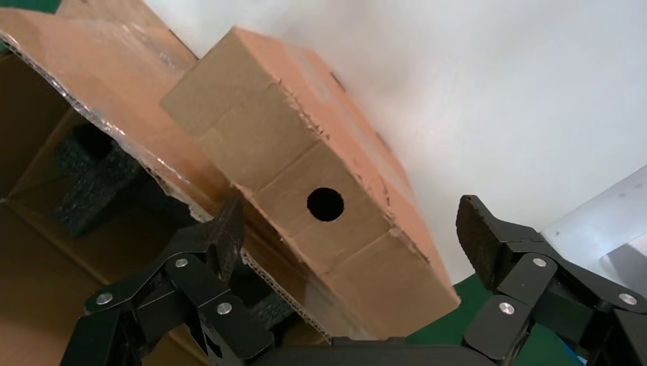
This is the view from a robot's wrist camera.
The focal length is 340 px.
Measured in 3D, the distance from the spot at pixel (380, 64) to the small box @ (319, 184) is 25cm.
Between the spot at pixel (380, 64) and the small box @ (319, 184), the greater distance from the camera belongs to the spot at pixel (380, 64).
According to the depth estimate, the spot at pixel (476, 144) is 40cm from the camera.
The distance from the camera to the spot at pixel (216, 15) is 35cm.
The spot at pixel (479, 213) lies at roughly 14cm from the camera.
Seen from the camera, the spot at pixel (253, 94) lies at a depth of 15cm.
